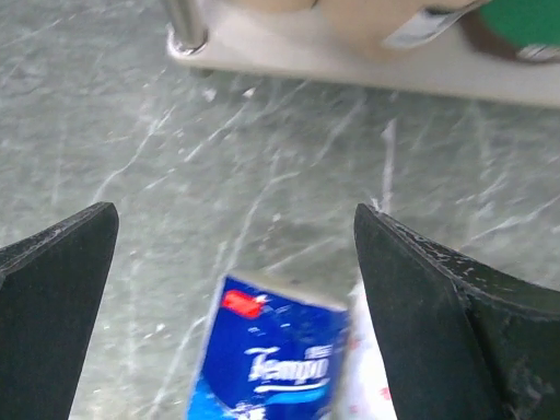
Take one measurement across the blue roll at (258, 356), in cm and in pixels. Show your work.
True size: about 9.7 cm
Endpoints: (206, 343), (339, 376)
Size in the image = sqrt((339 - 206)^2 + (376 - 343)^2) = 137 px
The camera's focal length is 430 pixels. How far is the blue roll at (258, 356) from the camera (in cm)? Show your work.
Depth = focal length * true size / size in the image = 430 * 9.7 / 137 = 30.4 cm
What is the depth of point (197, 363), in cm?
37.9
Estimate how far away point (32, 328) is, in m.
0.09
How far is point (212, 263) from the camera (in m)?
0.39
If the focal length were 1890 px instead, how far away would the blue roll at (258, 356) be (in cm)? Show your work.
Depth = focal length * true size / size in the image = 1890 * 9.7 / 137 = 133.8 cm
